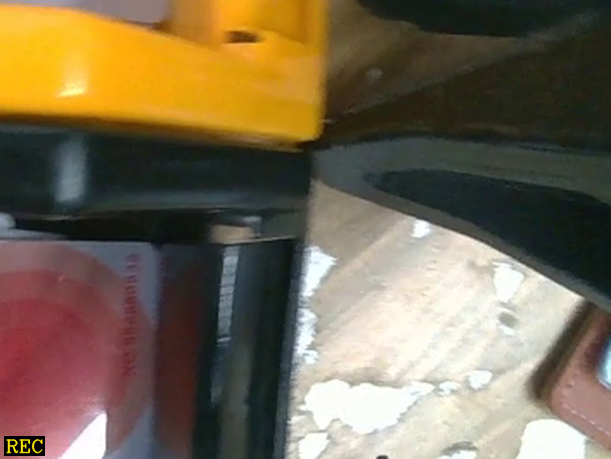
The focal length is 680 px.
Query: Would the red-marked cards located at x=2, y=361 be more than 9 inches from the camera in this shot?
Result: No
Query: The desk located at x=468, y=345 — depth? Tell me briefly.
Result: 6.7 inches, roughly.
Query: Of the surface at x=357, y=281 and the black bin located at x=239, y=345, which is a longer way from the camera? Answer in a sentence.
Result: My answer is the surface at x=357, y=281.
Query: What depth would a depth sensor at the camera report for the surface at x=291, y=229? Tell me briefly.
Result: 4.5 inches or so.
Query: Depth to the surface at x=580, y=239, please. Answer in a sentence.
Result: It's about 4.7 inches away.
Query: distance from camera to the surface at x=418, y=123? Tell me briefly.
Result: Looks like 4.1 inches.
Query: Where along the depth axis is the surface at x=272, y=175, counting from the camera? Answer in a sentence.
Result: It's roughly 4.1 inches from the lens.
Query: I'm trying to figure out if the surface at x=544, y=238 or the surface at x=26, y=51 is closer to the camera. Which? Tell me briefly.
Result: Should be the surface at x=26, y=51.
